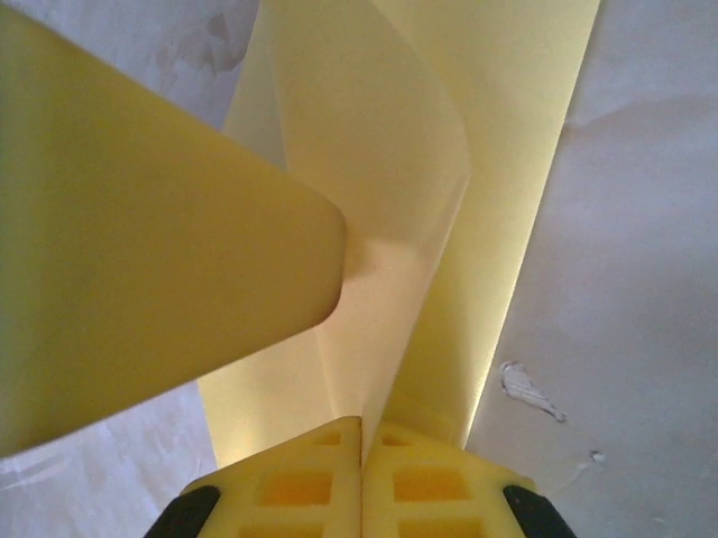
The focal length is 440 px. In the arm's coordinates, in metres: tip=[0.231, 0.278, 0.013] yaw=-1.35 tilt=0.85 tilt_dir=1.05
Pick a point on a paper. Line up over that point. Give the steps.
Paper: at (370, 168)
Spot straight below the gripper: (375, 435)
Offset right in the image ≈ 0.000 m
Offset up in the image ≈ 0.059 m
Image right, in the arm's axes = (cos(yaw), sin(yaw)) = (cos(-1.35), sin(-1.35)) = (0.219, -0.976)
Image up, in the arm's axes = (-sin(yaw), cos(yaw)) = (0.976, 0.219)
Move = offset right × image right + offset up × image up = 0.000 × (0.219, -0.976) + 0.059 × (0.976, 0.219) = (0.058, 0.013) m
Target = tip + move = (0.231, 0.278) + (0.058, 0.013) = (0.289, 0.291) m
Distance to move = √(0.058² + 0.013²) = 0.059 m
Lined up before the move (within 0.02 m)? 0.059 ≥ 0.02, so no
